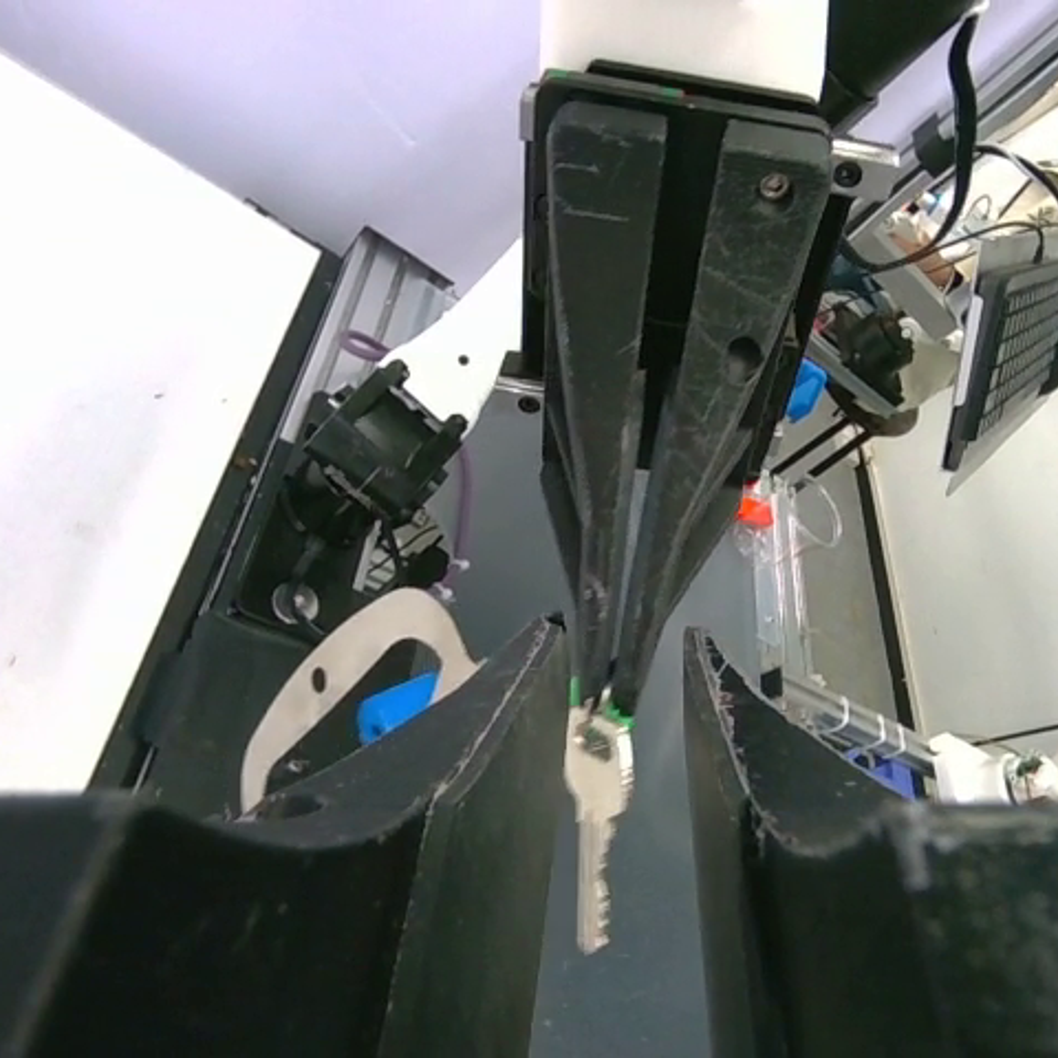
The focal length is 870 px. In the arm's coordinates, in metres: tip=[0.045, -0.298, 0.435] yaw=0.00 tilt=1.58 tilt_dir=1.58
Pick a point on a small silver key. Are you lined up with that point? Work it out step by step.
Small silver key: at (598, 743)
Spot straight below the gripper: (33, 1010)
Gap right in the image ≈ 0.025 m
Gap up in the image ≈ 0.003 m
Image right, in the arm's axes = (cos(yaw), sin(yaw)) = (cos(0.00), sin(0.00)) = (1.000, 0.000)
Image up, in the arm's axes = (-sin(yaw), cos(yaw)) = (0.000, 1.000)
Move = gap right × image right + gap up × image up = 0.025 × (1.000, 0.000) + 0.003 × (0.000, 1.000) = (0.025, 0.003) m
New position = tip + move = (0.045, -0.298) + (0.025, 0.003) = (0.070, -0.295) m
Distance to move = √(0.025² + 0.003²) = 0.025 m
Lined up (within 0.02 m)? 0.025 ≥ 0.02, so no
